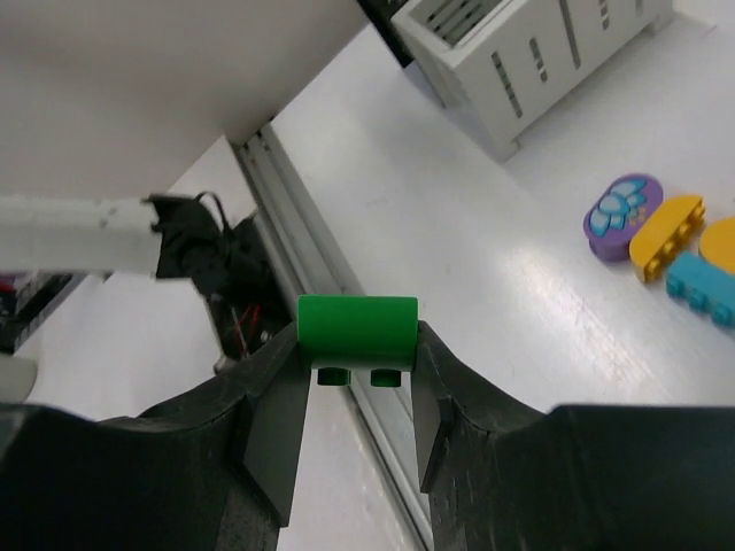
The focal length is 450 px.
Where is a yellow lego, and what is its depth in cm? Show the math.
Position in the image: (664, 234)
Edges: (635, 268), (698, 196)
Span in pixels = √((698 − 635)² + (268 − 196)²) = 96 px
Actual span ≈ 6.4 cm
Depth = focal length × actual span ÷ span in pixels = 450 × 6.4 ÷ 96 = 30.0 cm
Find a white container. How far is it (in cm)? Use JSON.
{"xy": [509, 57], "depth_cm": 34.7}
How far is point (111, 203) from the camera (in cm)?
40.0
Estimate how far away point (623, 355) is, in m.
0.323
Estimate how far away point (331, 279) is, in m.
0.497
